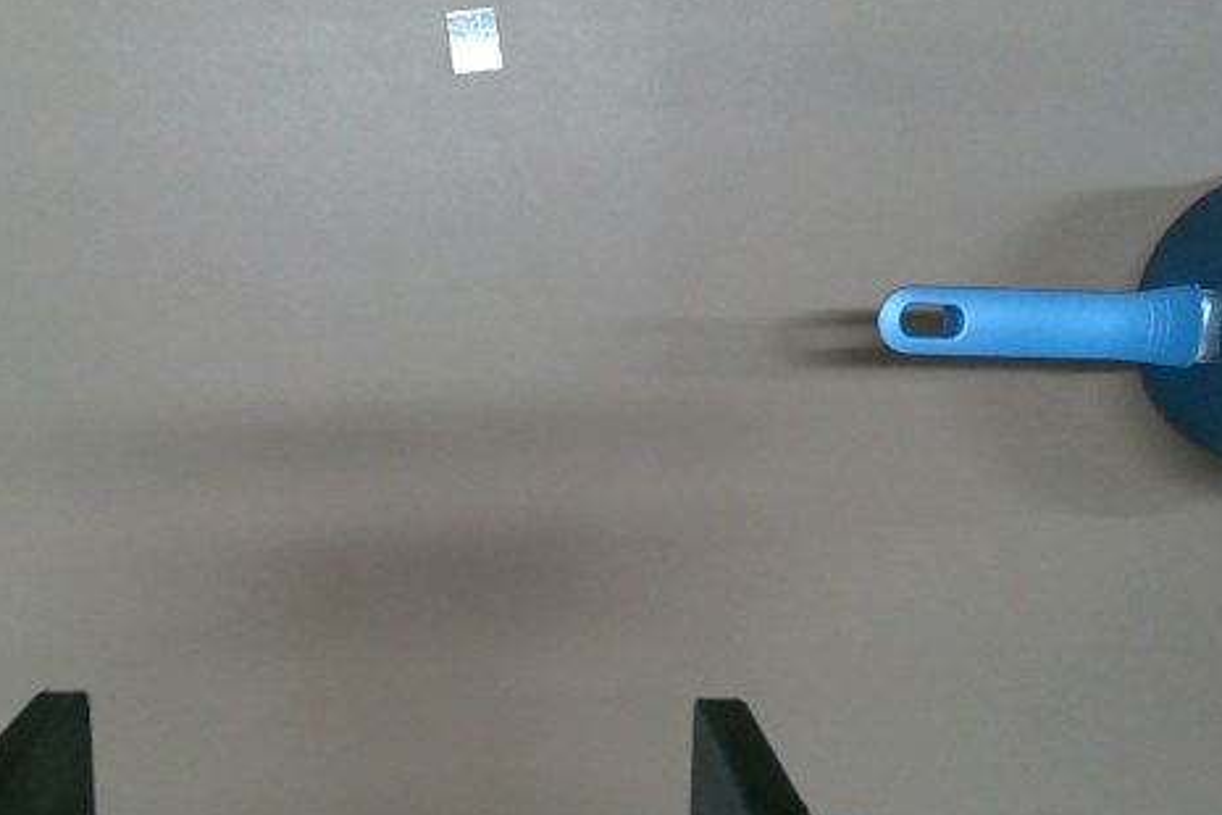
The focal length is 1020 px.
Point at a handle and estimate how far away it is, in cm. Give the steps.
Location: (1149, 327)
Edge pixels: (1040, 290), (1040, 358)
Apparent span = 358 - 290 = 68 px
Actual span ~ 3.1 cm
Distance from the camera = focal length * actual span / apparent span = 1020 * 3.1 / 68 = 46.5 cm
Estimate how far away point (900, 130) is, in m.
0.517
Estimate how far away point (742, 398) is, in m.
0.534
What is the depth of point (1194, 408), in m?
0.507
